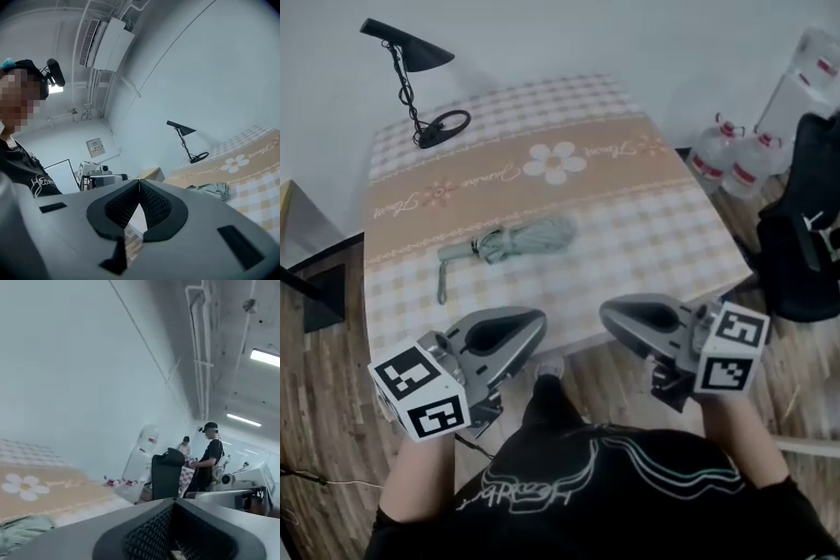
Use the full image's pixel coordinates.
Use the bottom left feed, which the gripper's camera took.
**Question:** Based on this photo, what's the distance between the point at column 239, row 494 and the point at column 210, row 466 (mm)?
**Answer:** ~1658 mm

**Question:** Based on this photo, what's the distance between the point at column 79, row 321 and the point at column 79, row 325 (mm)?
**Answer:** ~30 mm

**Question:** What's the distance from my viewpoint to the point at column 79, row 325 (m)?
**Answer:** About 0.990 m.

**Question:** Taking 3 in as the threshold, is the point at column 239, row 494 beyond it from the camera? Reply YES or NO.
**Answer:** YES

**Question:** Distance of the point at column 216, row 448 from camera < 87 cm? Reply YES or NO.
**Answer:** NO

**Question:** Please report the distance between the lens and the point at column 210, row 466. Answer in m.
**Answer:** Depth: 1.563 m.

